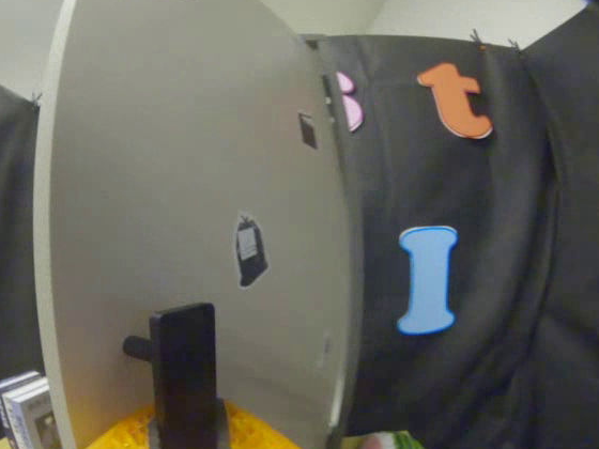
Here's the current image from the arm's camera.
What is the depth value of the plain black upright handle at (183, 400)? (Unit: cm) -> 10.4
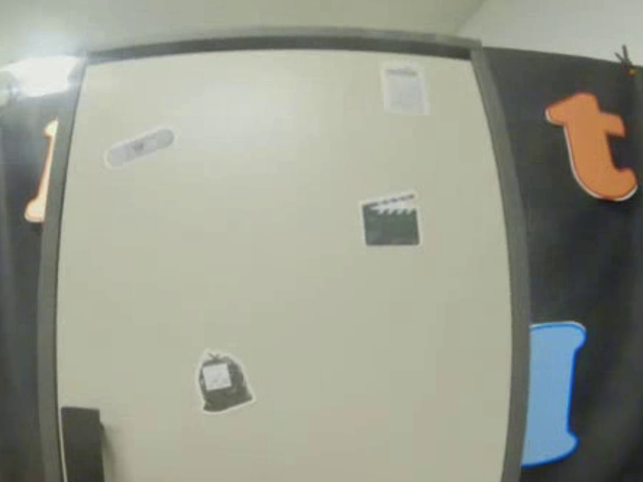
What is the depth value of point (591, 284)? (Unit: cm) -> 83.1
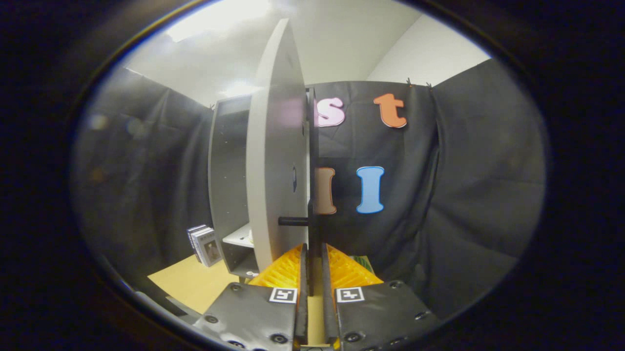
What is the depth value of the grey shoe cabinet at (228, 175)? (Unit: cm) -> 56.6
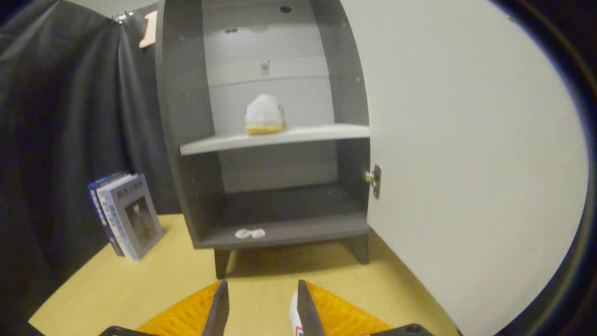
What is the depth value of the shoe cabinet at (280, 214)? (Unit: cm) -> 51.3
